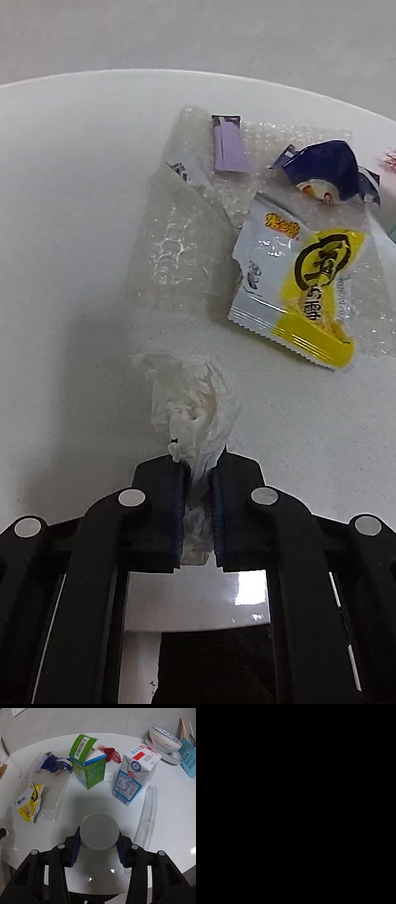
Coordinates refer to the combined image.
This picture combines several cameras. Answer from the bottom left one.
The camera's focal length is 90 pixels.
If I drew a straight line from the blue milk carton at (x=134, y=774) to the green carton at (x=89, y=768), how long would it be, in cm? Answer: ~7.7cm
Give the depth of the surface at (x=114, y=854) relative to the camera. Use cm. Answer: ~15.1cm
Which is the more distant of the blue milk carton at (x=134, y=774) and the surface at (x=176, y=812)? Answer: The surface at (x=176, y=812)
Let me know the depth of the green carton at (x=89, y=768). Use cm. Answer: ~15.1cm
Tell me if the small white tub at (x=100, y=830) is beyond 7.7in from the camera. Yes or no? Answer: No
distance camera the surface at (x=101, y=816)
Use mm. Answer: ~95mm
